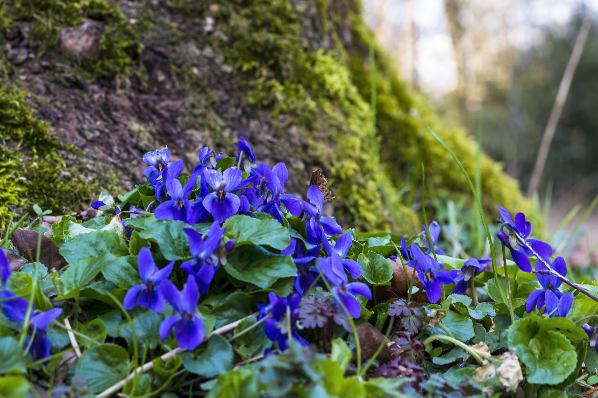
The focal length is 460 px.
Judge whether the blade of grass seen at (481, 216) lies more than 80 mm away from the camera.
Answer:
Yes.
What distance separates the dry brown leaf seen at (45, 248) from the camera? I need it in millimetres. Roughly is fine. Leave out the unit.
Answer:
159
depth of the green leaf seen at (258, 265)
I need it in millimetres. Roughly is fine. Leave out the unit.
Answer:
136
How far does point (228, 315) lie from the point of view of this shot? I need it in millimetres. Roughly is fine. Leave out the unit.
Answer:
131
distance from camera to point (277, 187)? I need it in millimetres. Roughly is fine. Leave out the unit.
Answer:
149
